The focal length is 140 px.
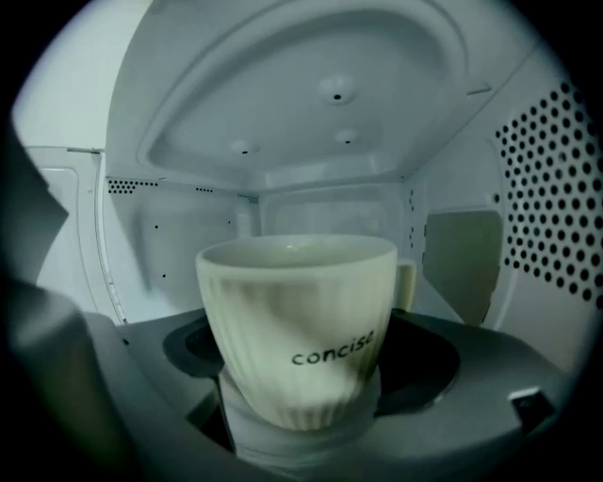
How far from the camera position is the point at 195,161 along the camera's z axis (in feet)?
1.480

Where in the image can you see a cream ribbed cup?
(296, 320)
